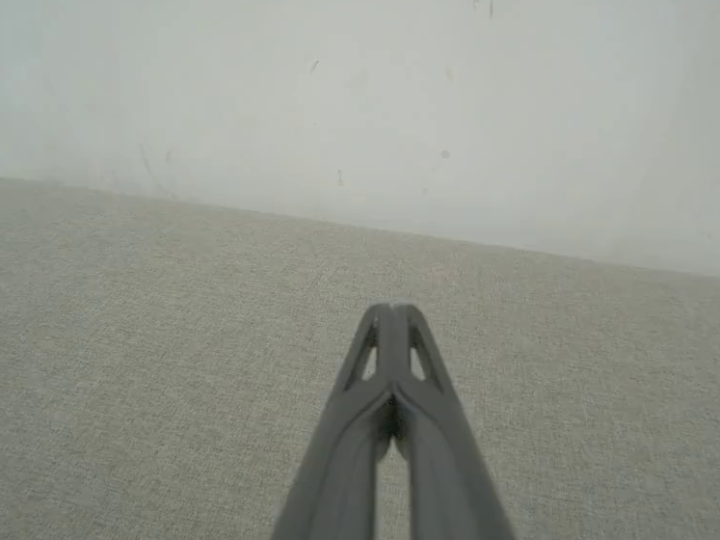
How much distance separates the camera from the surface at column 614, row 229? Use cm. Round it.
Roughly 53 centimeters.
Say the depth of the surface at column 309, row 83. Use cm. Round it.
Roughly 54 centimeters.
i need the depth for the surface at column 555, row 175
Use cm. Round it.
Roughly 52 centimeters.
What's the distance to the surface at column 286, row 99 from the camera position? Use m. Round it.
Roughly 0.56 meters.
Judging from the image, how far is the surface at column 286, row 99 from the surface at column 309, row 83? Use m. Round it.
Roughly 0.04 meters.
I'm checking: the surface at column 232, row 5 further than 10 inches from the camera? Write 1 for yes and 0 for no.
1
